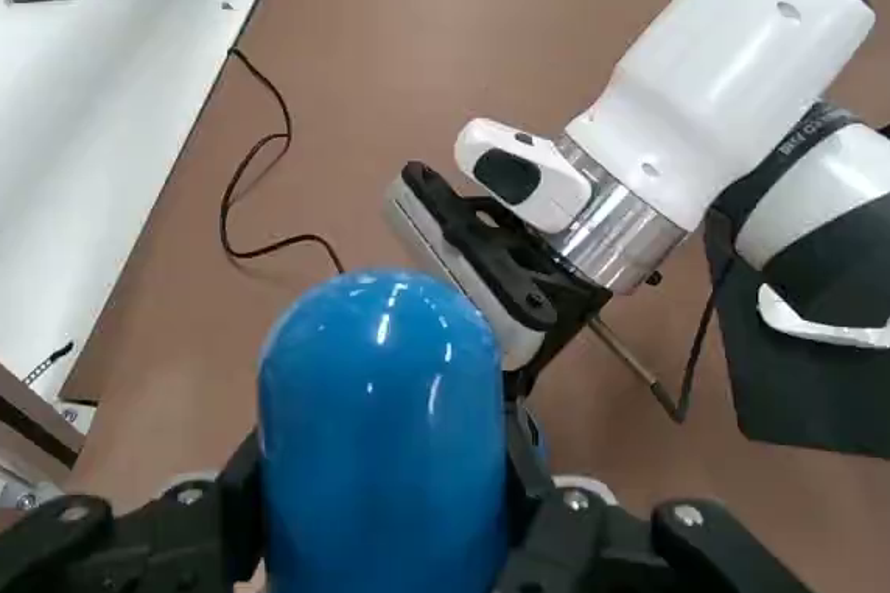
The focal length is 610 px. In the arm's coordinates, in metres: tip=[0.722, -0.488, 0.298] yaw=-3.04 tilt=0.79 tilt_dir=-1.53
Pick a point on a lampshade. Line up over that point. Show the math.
Lampshade: at (380, 421)
Going straight down, the gripper lands at: (397, 437)
Gap right in the picture ≈ -0.002 m
Gap up in the picture ≈ -0.012 m, after correcting for the viewing angle (in raw pixels, the point is above the landing spot)
Picture right, in the arm's axes = (cos(yaw), sin(yaw)) = (cos(-3.04), sin(-3.04)) = (-0.995, -0.101)
Picture up, in the arm's axes = (-sin(yaw), cos(yaw)) = (0.101, -0.995)
Move = gap right * picture right + gap up * picture up = -0.002 * (-0.995, -0.101) + (-0.012) * (0.101, -0.995) = (0.001, 0.012) m
New position = tip + move = (0.722, -0.488) + (0.001, 0.012) = (0.723, -0.476) m
Distance to move = sqrt(0.001^2 + 0.012^2) = 0.012 m
Lined up to begin with (within 0.02 m)? 0.012 < 0.02, so yes
